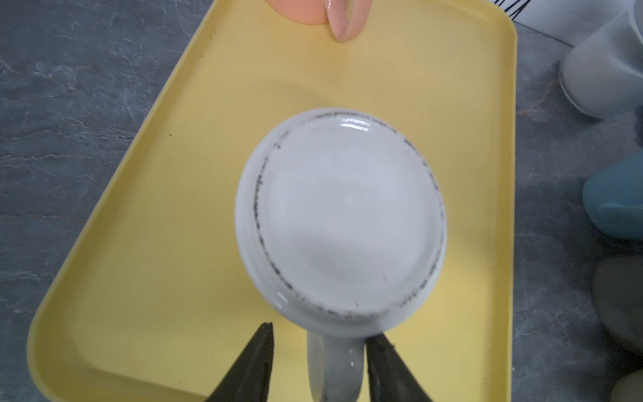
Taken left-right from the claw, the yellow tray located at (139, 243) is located 0.107 m left.
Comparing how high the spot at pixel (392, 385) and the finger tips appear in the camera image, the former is lower.
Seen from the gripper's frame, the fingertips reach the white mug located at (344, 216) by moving 0.010 m right, 0.049 m up and 0.007 m forward.
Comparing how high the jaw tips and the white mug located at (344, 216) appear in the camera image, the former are lower.
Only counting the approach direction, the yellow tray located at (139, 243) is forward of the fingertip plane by 0.051 m.
